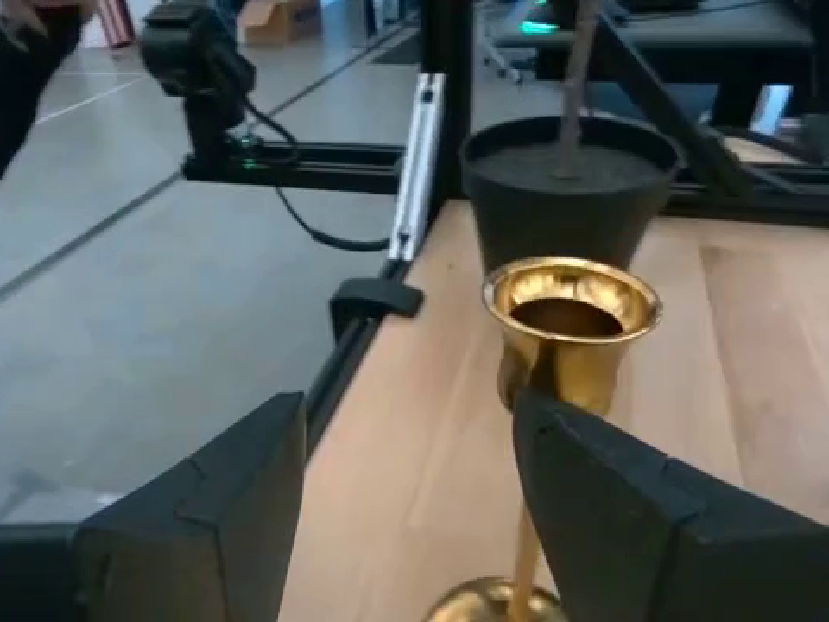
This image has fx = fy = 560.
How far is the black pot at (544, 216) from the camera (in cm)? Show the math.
Real size ≈ 10.2 cm
Edges: (468, 196), (668, 189)
Size in the image = √((668 − 468)² + (196 − 189)²) = 200 px
Distance = focal length × real size ÷ size in the image = 560 × 10.2 ÷ 200 = 28.6 cm
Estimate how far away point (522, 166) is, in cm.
33.6
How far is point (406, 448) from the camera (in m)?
0.281
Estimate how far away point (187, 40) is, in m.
0.484
